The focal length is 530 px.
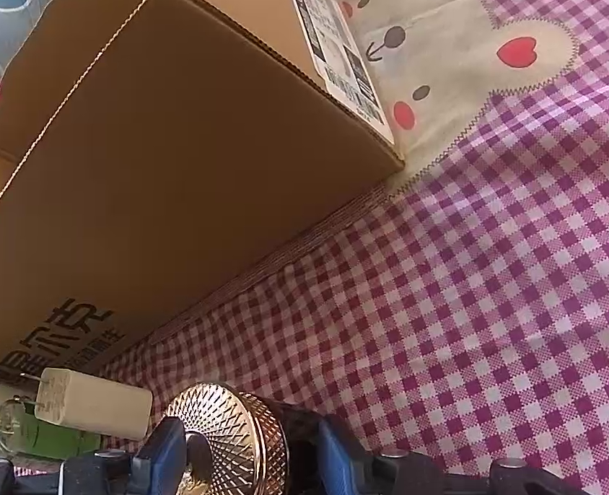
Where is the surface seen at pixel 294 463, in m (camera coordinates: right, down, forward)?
(-0.002, 0.054, 0.128)

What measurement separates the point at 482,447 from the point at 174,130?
0.126m

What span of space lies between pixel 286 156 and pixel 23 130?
0.979 ft

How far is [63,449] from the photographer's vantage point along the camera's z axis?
24.6 centimetres

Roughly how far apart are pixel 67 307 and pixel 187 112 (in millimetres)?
125

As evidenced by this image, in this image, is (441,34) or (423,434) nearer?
(423,434)

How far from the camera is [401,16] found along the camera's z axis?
0.728 ft

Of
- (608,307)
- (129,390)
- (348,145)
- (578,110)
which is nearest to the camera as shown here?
(608,307)

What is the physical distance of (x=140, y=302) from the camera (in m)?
0.234

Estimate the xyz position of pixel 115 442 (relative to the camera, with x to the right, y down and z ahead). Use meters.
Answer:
(-0.097, 0.100, 0.253)

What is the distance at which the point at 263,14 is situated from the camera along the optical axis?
0.153 m

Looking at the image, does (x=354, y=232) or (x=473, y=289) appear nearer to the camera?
(x=473, y=289)

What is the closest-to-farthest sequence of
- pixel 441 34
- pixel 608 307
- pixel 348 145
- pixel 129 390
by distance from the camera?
pixel 608 307 < pixel 348 145 < pixel 441 34 < pixel 129 390

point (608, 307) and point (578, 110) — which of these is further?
point (578, 110)

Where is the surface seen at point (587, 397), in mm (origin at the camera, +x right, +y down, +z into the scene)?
(72, 35, 118)

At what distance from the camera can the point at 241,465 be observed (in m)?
0.122

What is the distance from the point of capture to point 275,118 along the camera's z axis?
16.1 centimetres

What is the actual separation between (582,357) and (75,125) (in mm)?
154

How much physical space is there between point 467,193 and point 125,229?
0.393 ft

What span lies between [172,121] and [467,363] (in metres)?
0.110

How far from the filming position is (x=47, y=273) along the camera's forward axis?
0.672 feet

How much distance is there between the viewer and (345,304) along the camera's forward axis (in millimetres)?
182

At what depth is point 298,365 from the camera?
0.188 meters
